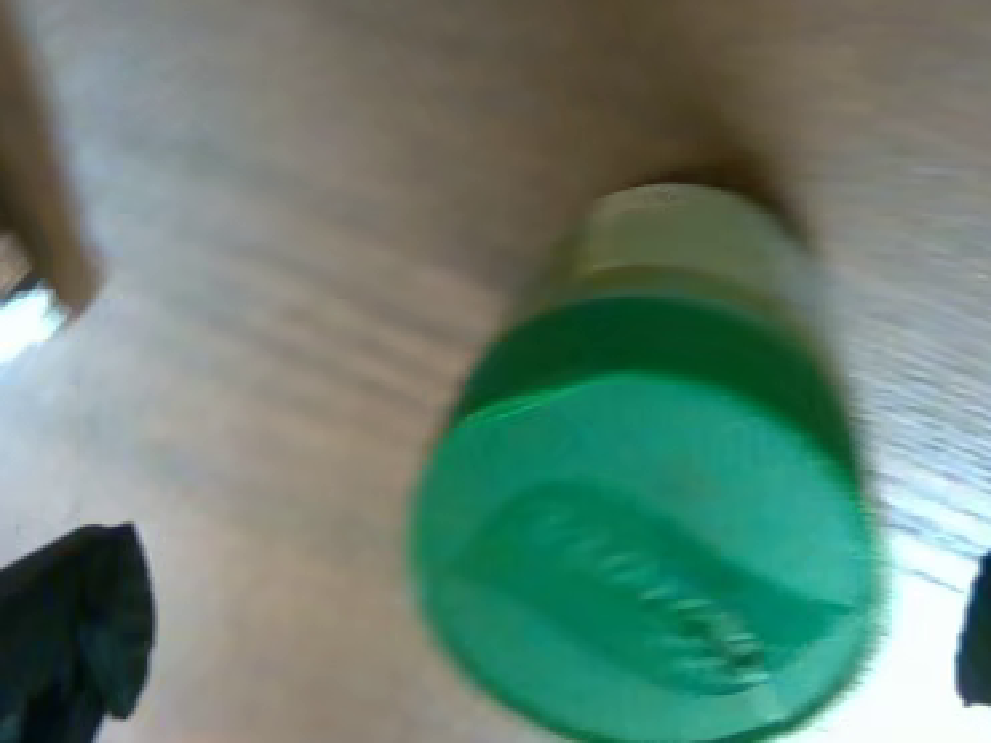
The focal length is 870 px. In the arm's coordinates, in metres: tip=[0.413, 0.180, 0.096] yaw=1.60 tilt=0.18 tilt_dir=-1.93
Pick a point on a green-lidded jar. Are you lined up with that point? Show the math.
Green-lidded jar: pixel (647, 562)
Going straight down, the gripper lands at: (562, 498)
Offset right in the picture ≈ 0.011 m
Offset up in the picture ≈ -0.007 m
Picture right, in the arm's axes = (cos(yaw), sin(yaw)) = (cos(1.60), sin(1.60)) = (-0.029, 1.000)
Picture up, in the arm's axes = (-sin(yaw), cos(yaw)) = (-1.000, -0.029)
Move = offset right * picture right + offset up * picture up = 0.011 * (-0.029, 1.000) + (-0.007) * (-1.000, -0.029) = (0.007, 0.011) m
Goal = tip + move = (0.413, 0.180) + (0.007, 0.011) = (0.420, 0.191) m
Distance to move = sqrt(0.007^2 + 0.011^2) = 0.013 m
Lined up (within 0.02 m)? 0.013 < 0.02, so yes
